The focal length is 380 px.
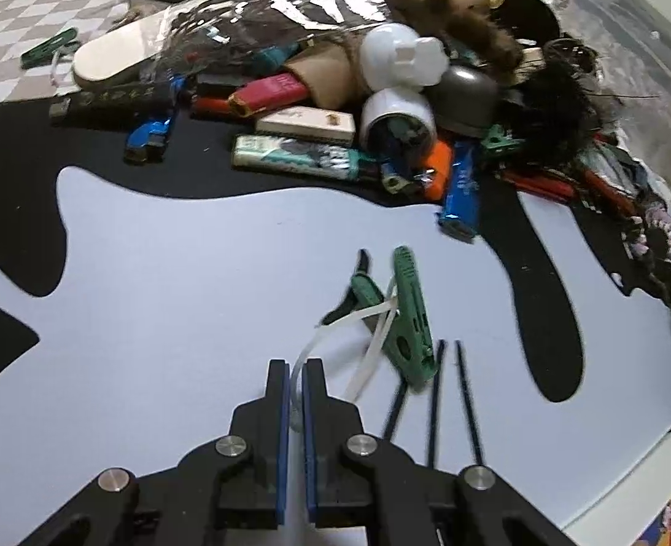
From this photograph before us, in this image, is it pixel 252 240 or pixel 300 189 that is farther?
pixel 300 189

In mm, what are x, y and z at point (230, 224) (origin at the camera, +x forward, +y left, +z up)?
(165, 47, 22)

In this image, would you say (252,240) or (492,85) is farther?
(492,85)

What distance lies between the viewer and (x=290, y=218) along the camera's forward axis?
177 millimetres

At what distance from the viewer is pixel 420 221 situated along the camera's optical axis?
20.1 centimetres

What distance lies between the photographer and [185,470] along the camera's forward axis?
0.067 meters

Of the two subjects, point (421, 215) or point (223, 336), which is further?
point (421, 215)

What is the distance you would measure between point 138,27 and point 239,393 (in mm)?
230

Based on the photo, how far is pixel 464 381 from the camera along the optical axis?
15.4 centimetres

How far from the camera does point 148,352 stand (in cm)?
12.3

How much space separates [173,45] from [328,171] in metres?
0.128

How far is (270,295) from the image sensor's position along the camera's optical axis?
0.152 meters

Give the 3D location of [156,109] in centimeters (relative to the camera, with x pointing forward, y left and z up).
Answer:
(17.8, 9.7, 9.2)

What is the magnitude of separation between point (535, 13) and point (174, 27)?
0.352 metres

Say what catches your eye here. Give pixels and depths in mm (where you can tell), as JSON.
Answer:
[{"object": "black-and-white mat", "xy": [174, 284], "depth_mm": 141}, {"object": "green clothes peg", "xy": [410, 328], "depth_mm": 144}, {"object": "clear plastic bin", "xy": [665, 57]}, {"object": "plastic bag", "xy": [283, 7], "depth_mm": 188}]

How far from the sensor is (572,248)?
233mm

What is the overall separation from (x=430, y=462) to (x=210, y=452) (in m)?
0.094

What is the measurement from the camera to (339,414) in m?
0.093
